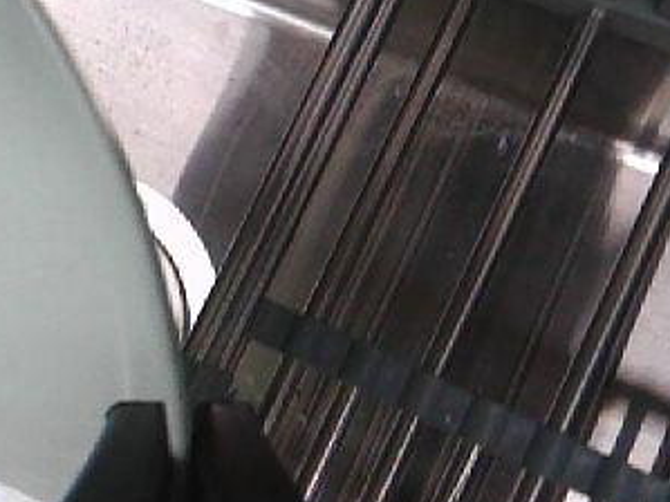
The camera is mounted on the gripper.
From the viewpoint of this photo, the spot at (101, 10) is 47.6 cm away.
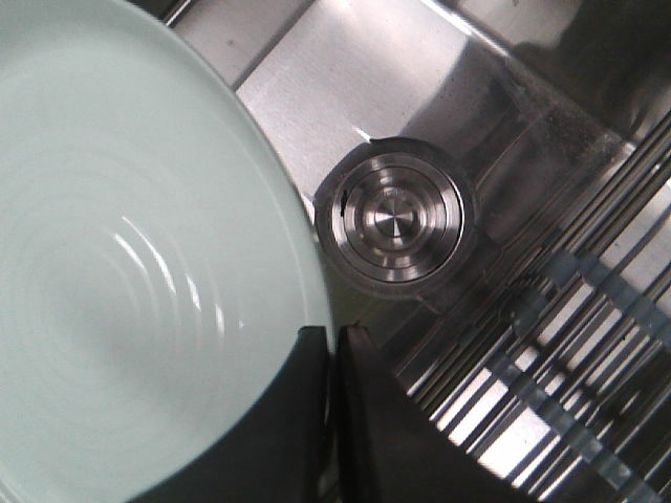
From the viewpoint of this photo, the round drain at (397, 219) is 43.6 cm away.
